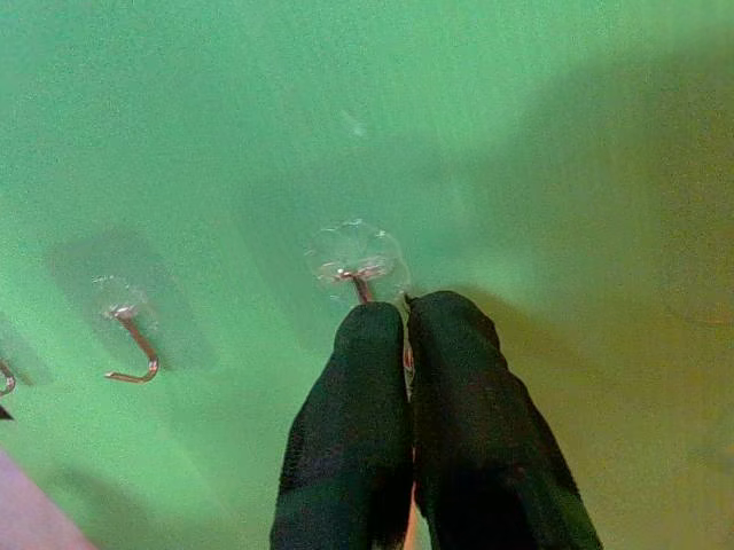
What's the camera's distance to the hook @ (358, 281)?
[A] 0.03 m [B] 0.05 m [C] 0.12 m [D] 0.08 m
=> [C] 0.12 m
Compute the depth difference, the spot at pixel (83, 419) minus the spot at pixel (80, 242).
[A] 0.13 m [B] 0.03 m [C] 0.08 m [D] 0.05 m
=> [C] 0.08 m
how far away is the spot at pixel (704, 140) from the hook @ (358, 281)
[A] 0.08 m [B] 0.14 m
=> [A] 0.08 m
Based on this photo, what's the distance between the spot at pixel (673, 306) and the spot at pixel (514, 72)?
[A] 0.53 m [B] 0.13 m [C] 0.26 m [D] 0.06 m
=> [D] 0.06 m
Find the distance between the spot at pixel (290, 171) and the spot at pixel (38, 146).
[A] 0.05 m [B] 0.09 m
=> [B] 0.09 m
How far away does the spot at pixel (704, 140) sit from the point where this was shot?
[A] 0.18 m [B] 0.08 m
=> [B] 0.08 m
The spot at pixel (673, 306) — depth?
[A] 0.06 m [B] 0.04 m [C] 0.10 m
=> [C] 0.10 m
